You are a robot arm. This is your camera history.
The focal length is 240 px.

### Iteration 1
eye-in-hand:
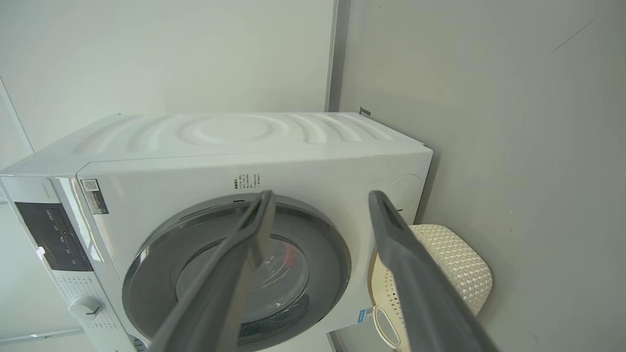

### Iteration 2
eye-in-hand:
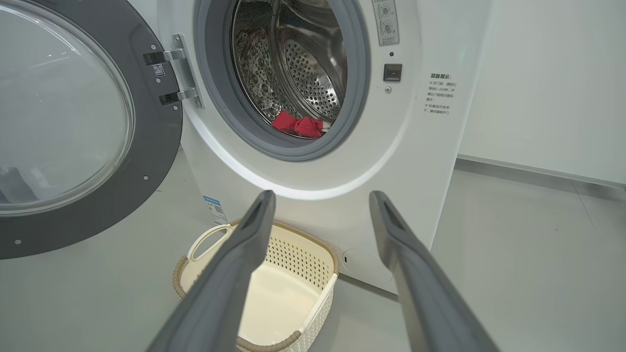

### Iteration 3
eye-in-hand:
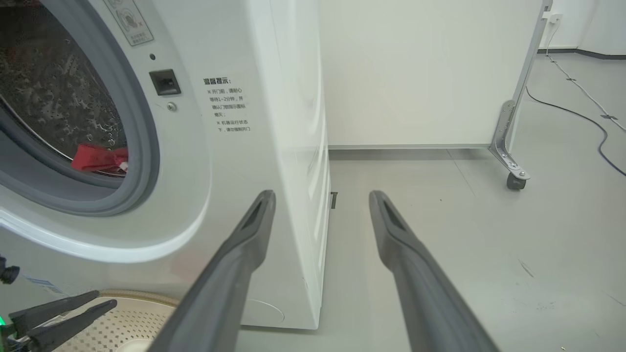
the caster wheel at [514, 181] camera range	68 cm
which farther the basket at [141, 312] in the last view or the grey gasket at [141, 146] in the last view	the basket
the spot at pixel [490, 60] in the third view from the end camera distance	41 cm
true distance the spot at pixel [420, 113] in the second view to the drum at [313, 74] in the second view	47 cm
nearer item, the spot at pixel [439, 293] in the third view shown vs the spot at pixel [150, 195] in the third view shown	the spot at pixel [439, 293] in the third view shown
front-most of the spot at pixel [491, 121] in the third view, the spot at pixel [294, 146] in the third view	the spot at pixel [294, 146] in the third view
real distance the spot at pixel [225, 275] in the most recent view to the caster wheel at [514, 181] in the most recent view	86 cm
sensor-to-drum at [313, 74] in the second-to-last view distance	68 cm
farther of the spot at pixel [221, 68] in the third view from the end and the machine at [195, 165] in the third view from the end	the spot at pixel [221, 68] in the third view from the end
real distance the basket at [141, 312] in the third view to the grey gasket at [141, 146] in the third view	32 cm
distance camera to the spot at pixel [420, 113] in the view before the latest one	28 cm
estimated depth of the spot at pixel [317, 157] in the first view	44 cm
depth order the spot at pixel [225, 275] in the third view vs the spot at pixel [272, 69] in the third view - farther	the spot at pixel [272, 69] in the third view
